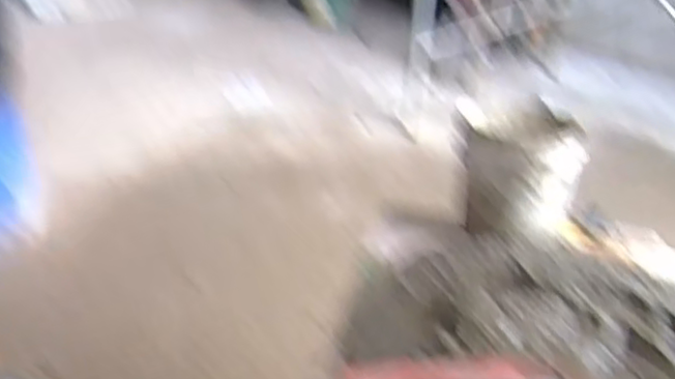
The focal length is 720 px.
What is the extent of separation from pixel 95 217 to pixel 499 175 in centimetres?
202.1

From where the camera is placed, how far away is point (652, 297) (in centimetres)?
101.6

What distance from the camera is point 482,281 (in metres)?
1.020

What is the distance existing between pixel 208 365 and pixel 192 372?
0.157 ft

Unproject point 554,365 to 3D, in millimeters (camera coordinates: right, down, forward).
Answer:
(277, 225, 887)

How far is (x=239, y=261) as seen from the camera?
8.350 feet

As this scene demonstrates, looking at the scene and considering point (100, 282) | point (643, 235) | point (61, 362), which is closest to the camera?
point (643, 235)

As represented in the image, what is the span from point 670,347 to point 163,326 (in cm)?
175.0

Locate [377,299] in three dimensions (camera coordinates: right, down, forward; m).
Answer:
(0.060, 0.161, 1.057)

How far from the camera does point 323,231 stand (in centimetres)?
268.7

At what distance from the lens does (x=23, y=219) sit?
97.04 inches

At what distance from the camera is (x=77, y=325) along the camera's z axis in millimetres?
2424

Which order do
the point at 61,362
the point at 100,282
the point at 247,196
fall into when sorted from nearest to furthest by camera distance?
the point at 61,362 < the point at 100,282 < the point at 247,196

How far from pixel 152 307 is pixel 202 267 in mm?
205

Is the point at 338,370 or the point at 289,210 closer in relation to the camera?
the point at 338,370

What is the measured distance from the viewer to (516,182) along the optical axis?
1107 mm

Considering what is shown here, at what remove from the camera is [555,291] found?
1.007m

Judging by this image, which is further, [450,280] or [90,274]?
[90,274]

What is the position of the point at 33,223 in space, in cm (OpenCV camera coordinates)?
(-96.0, 11.3, 253.2)

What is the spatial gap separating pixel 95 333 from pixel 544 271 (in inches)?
68.05

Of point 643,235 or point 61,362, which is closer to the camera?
point 643,235

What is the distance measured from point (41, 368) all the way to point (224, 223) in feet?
2.491

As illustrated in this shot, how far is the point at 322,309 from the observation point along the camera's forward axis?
89.97 inches
